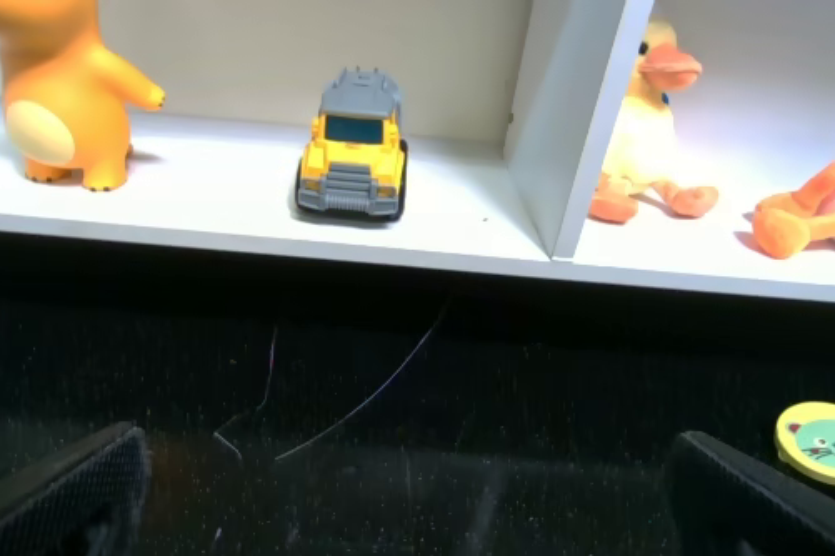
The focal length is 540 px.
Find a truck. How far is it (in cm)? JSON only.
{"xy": [354, 163], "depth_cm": 29.3}
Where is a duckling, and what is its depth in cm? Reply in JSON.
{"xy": [642, 158], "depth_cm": 34.0}
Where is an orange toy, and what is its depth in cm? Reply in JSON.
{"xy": [72, 84], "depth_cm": 28.8}
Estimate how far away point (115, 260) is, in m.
0.438
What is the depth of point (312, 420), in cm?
31.3
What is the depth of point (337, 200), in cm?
29.9
